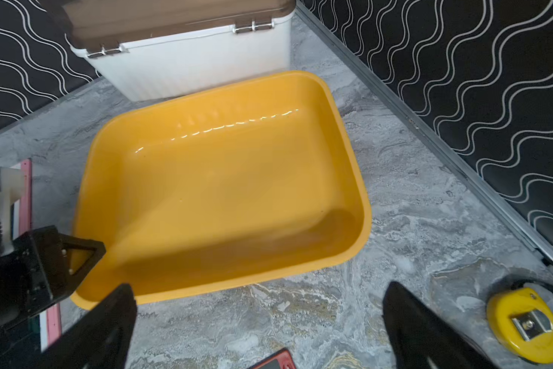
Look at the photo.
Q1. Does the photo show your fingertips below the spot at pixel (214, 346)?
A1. No.

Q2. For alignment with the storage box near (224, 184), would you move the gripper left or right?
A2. Left.

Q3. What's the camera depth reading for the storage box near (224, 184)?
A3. 39.6 centimetres.

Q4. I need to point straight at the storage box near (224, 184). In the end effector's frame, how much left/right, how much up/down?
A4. 6.5 centimetres left, then 12.6 centimetres down.

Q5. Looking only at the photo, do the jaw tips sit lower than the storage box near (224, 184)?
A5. Yes.

